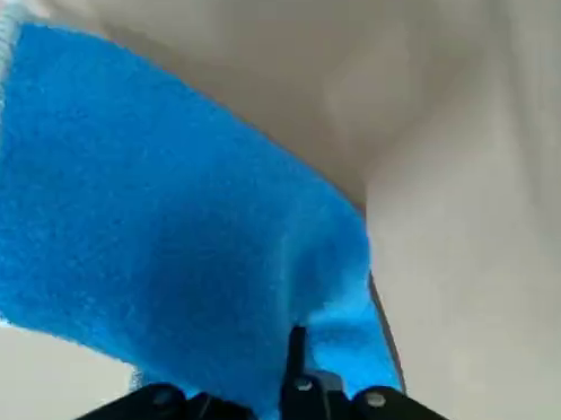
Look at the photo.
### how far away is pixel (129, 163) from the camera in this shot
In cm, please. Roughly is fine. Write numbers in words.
eighteen centimetres

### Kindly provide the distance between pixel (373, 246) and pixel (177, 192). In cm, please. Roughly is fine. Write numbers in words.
eight centimetres

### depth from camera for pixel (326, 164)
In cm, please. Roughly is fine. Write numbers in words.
fifteen centimetres

